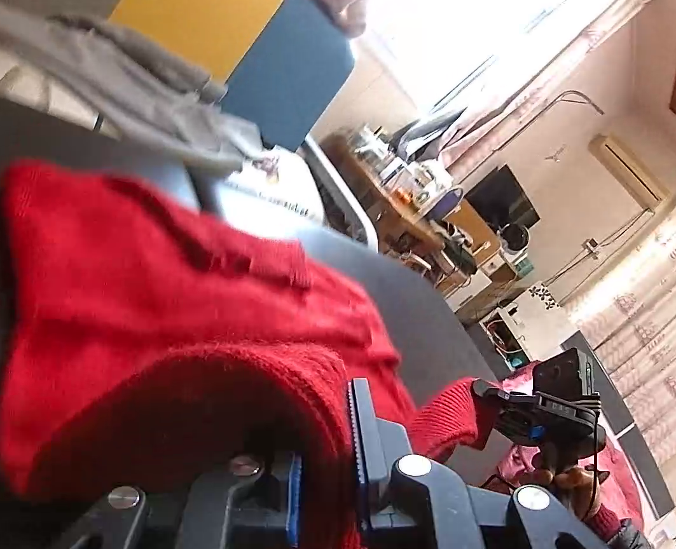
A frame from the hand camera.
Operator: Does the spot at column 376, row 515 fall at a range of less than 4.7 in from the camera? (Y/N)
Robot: Y
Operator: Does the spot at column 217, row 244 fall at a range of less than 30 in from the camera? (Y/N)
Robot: Y
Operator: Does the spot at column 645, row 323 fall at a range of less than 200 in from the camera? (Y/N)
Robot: Y
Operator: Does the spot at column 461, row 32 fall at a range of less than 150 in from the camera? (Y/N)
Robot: Y
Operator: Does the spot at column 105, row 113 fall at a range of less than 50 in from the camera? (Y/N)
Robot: Y
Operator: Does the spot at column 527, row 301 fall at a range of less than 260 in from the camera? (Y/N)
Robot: Y
